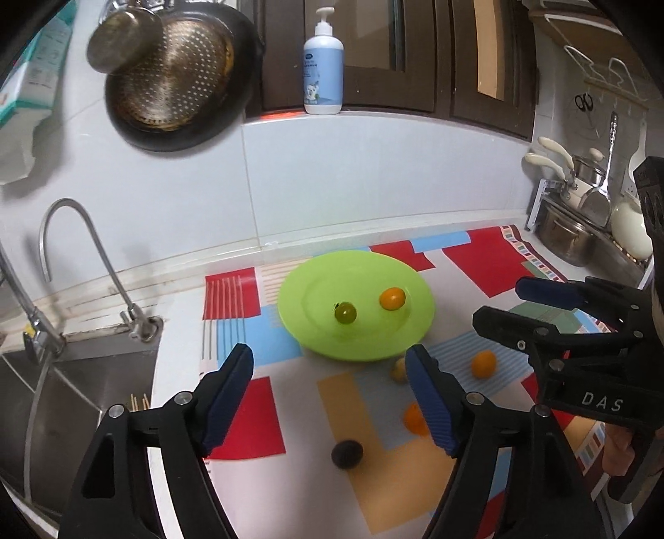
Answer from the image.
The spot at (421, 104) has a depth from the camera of 383 mm.
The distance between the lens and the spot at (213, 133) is 270 mm.
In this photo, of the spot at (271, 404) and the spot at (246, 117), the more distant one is the spot at (246, 117).
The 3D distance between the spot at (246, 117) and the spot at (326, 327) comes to 341 mm.
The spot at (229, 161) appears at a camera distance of 311 mm.
